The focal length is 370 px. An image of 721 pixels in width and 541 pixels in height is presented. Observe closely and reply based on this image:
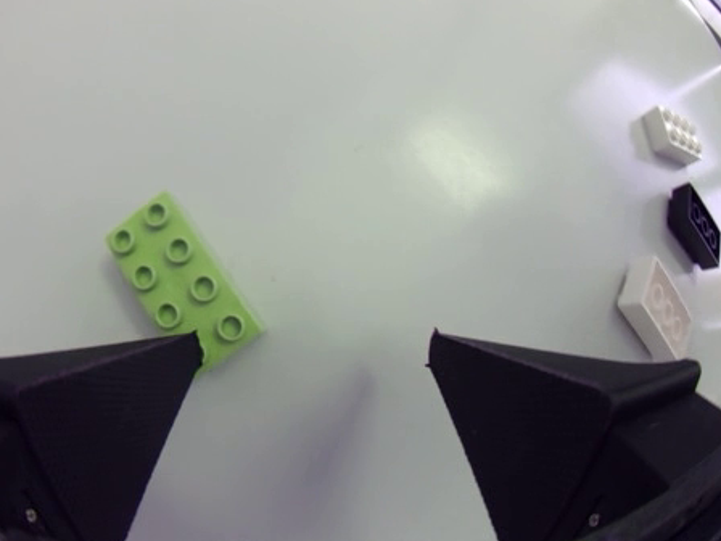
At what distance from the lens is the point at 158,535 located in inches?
4.58

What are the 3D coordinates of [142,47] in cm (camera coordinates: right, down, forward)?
(-11.0, -11.6, 13.9)

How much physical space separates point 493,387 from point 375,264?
77mm

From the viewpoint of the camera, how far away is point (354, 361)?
14.1 centimetres

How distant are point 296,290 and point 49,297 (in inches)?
4.53

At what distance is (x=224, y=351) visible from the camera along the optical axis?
0.118 meters

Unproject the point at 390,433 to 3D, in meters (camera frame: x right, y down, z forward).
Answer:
(0.014, 0.067, 0.140)

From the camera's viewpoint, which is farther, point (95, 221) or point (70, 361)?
point (95, 221)

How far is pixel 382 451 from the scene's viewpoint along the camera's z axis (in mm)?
139

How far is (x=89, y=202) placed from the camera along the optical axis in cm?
12.8

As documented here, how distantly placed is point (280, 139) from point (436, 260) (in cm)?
8.4

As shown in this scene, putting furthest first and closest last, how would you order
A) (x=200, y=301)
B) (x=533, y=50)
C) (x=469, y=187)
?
(x=533, y=50), (x=469, y=187), (x=200, y=301)

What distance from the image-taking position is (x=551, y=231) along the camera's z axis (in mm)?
165

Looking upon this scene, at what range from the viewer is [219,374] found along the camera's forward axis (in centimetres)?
13.1

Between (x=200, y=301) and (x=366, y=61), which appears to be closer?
(x=200, y=301)

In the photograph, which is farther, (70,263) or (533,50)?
(533,50)

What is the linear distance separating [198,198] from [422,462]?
14.7 cm

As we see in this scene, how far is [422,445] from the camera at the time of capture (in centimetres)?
14.2

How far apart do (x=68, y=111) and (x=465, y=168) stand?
20.1cm

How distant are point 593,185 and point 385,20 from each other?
147mm

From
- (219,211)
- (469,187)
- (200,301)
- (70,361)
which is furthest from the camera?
(469,187)

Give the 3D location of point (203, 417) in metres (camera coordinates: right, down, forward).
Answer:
(-0.061, 0.060, 0.128)

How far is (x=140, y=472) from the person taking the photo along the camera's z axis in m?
0.065
